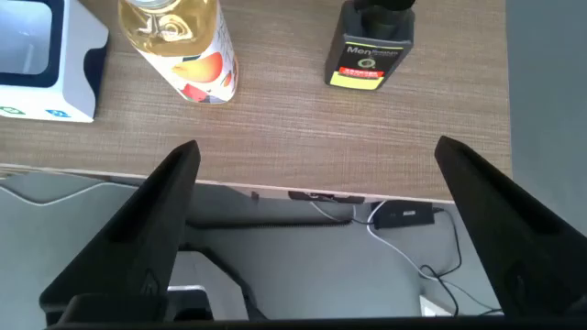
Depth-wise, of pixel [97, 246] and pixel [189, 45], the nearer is pixel [97, 246].
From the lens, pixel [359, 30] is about 24.7 cm away.
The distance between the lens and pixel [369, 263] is 100.9 cm.
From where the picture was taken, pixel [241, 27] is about 34.8 cm away.
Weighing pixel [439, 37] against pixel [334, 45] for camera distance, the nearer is pixel [334, 45].
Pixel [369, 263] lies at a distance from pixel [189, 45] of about 96.7 cm.
